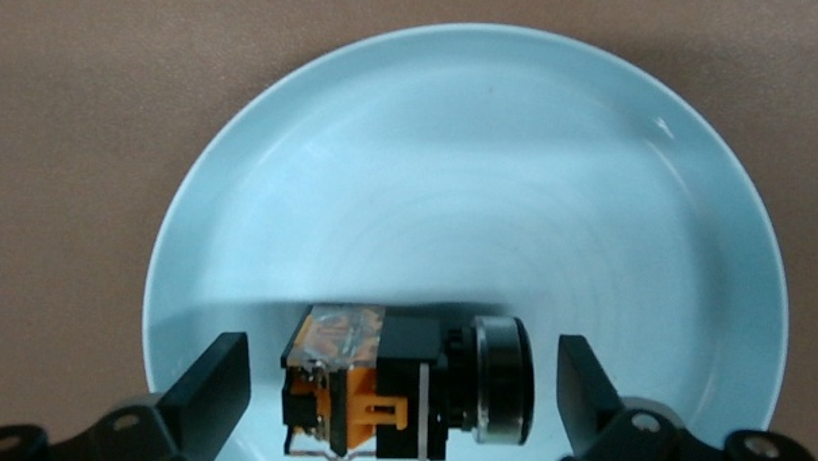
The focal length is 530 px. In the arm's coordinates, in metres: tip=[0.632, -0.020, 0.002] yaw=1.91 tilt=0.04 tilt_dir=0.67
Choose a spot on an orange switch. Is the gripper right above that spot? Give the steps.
Orange switch: at (392, 390)
Where the gripper would land: (403, 363)
Offset right in the image ≈ -0.001 m
Offset up in the image ≈ 0.008 m (measured in the arm's xy plane; from this camera angle, the point appears below the landing spot)
Image right, in the arm's axes = (cos(yaw), sin(yaw)) = (cos(1.91), sin(1.91)) = (-0.333, 0.943)
Image up, in the arm's axes = (-sin(yaw), cos(yaw)) = (-0.943, -0.333)
Move = offset right * image right + offset up * image up = -0.001 * (-0.333, 0.943) + 0.008 * (-0.943, -0.333) = (-0.007, -0.004) m
Target = tip + move = (0.632, -0.020) + (-0.007, -0.004) = (0.625, -0.024) m
Distance to move = sqrt((-0.007)^2 + (-0.004)^2) = 0.008 m
Lined up (within 0.02 m)? 0.008 < 0.02, so yes
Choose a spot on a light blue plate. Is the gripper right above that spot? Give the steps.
Light blue plate: at (474, 148)
Where the gripper would land: (403, 363)
Offset right in the image ≈ 0.022 m
Offset up in the image ≈ 0.069 m
Image right, in the arm's axes = (cos(yaw), sin(yaw)) = (cos(1.91), sin(1.91)) = (-0.333, 0.943)
Image up, in the arm's axes = (-sin(yaw), cos(yaw)) = (-0.943, -0.333)
Move = offset right * image right + offset up * image up = 0.022 * (-0.333, 0.943) + 0.069 * (-0.943, -0.333) = (-0.072, -0.002) m
Target = tip + move = (0.632, -0.020) + (-0.072, -0.002) = (0.560, -0.022) m
Distance to move = sqrt((-0.072)^2 + (-0.002)^2) = 0.072 m
Lined up (within 0.02 m)? 0.072 >= 0.02, so no
